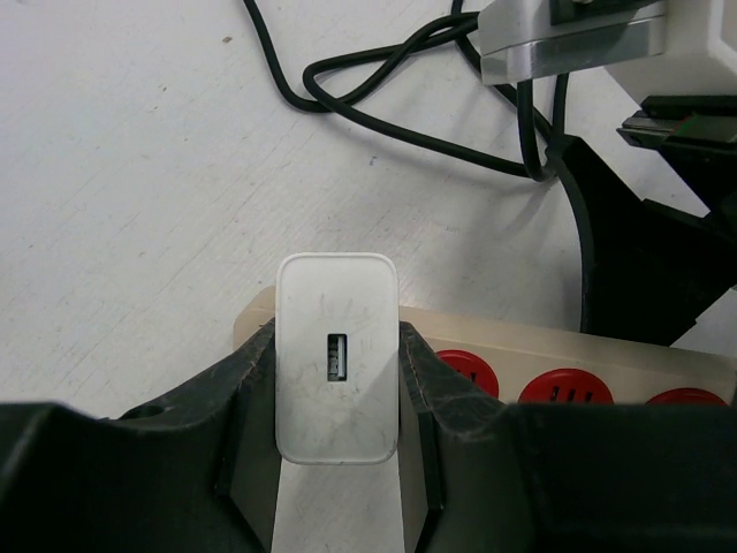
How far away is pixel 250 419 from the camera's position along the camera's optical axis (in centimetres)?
9.0

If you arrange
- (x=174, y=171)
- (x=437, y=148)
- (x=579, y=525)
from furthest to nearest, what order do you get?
(x=174, y=171) → (x=437, y=148) → (x=579, y=525)

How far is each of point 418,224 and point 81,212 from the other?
0.195 metres

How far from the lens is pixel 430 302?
0.772 feet

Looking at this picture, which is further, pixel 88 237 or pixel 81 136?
pixel 81 136

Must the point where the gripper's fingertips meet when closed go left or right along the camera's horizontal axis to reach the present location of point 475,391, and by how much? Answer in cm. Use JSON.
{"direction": "right", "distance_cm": 2.8}

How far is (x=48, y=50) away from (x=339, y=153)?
22.1cm

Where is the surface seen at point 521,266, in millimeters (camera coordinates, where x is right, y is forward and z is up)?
(86, 241, 8)

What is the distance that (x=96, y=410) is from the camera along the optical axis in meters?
0.221

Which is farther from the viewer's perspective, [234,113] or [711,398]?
[234,113]

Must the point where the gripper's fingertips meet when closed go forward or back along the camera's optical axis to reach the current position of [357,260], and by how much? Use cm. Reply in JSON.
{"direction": "back", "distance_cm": 2.8}

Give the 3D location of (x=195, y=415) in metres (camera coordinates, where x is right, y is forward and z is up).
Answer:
(-0.027, 0.072, -0.022)

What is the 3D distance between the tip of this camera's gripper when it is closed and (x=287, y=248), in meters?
0.111

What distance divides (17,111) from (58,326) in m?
0.157

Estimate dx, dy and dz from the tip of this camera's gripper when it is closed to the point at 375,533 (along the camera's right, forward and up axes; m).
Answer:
(0.012, 0.049, -0.095)

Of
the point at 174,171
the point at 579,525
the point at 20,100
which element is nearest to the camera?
the point at 579,525

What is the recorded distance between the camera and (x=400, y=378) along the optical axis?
0.370 ft

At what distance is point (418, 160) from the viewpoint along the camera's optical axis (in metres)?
0.266

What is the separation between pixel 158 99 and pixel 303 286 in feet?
0.778

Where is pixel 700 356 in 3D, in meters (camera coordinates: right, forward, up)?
(0.135, 0.177, -0.030)

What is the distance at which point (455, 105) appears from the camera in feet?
0.919

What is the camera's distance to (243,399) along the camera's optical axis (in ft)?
0.281

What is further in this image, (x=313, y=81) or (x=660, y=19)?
(x=313, y=81)

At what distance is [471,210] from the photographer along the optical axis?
0.253 meters

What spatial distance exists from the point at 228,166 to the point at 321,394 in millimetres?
197

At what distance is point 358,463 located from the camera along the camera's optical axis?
10.9 centimetres

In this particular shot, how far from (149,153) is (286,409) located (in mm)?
225
